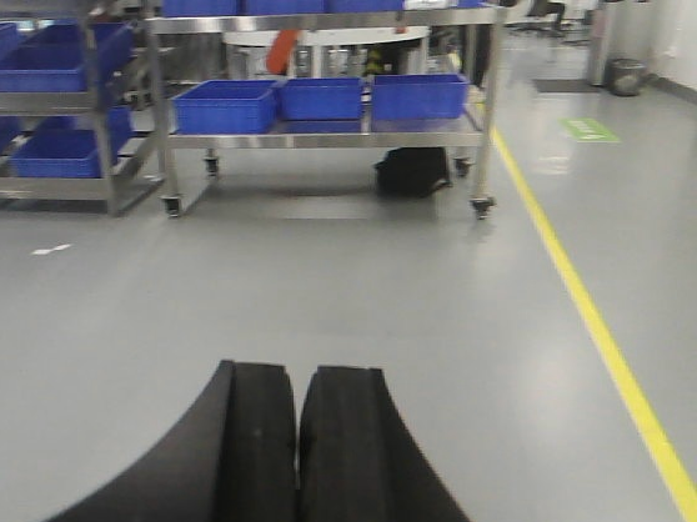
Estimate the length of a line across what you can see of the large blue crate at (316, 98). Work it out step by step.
True size: about 37.9 cm
Edges: (280, 98), (360, 98)
Size in pixels = 360 - 280 = 80 px
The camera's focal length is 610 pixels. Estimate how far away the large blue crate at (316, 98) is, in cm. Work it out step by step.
Distance from the camera = focal length * true size / size in pixels = 610 * 37.9 / 80 = 289.0 cm
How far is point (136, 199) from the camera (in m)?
3.112
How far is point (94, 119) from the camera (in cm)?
255.8
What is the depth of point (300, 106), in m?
2.934
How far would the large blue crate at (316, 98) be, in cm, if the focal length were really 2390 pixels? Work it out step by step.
Distance from the camera = focal length * true size / size in pixels = 2390 * 37.9 / 80 = 1132.3 cm
